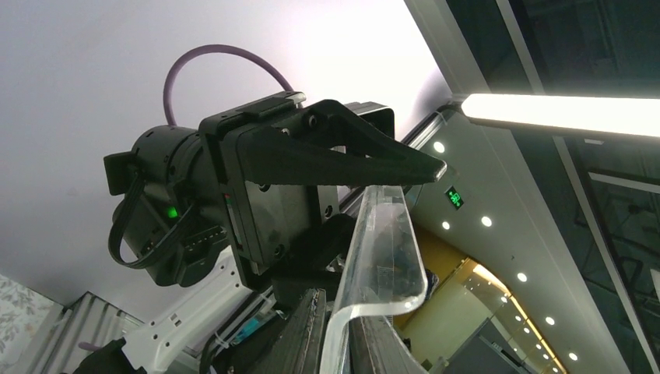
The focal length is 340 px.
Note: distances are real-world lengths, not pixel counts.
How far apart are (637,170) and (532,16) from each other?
1.46 m

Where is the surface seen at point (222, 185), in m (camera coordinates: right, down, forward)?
(-0.051, 0.000, 0.159)

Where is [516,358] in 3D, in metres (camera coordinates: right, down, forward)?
(2.337, 2.178, 4.211)

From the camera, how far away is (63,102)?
586mm

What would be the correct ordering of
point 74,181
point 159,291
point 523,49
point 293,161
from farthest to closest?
point 523,49 > point 159,291 > point 74,181 > point 293,161

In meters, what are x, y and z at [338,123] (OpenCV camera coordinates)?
(0.003, -0.031, 0.166)

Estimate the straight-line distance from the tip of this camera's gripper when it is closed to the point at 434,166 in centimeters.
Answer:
6.7

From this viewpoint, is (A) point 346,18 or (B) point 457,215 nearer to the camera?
(A) point 346,18

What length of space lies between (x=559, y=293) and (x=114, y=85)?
14.650ft

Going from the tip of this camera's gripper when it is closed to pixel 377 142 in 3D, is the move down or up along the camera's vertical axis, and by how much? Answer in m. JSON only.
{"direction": "up", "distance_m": 0.054}

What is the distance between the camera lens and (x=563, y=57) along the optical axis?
2.25 m

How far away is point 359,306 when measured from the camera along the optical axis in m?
0.08

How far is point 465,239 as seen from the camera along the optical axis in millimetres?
4383

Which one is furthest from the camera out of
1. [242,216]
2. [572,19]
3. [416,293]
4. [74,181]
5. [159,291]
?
[572,19]

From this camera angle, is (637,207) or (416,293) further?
(637,207)

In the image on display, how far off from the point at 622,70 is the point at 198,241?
2716 mm

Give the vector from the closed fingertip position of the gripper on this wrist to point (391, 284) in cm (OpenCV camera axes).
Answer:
(1.4, -0.8, -0.6)

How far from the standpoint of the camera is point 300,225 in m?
0.19

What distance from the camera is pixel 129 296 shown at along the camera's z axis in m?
0.72

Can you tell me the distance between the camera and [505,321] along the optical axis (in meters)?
4.25

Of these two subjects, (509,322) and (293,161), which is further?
(509,322)

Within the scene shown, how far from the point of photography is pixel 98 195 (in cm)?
64.6

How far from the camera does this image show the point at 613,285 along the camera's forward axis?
11.392ft

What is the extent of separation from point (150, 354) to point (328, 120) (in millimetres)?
412

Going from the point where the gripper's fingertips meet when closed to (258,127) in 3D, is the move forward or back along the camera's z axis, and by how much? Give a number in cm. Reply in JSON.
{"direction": "forward", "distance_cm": 5.1}

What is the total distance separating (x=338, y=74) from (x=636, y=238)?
358.8 cm

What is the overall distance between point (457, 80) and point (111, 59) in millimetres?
2764
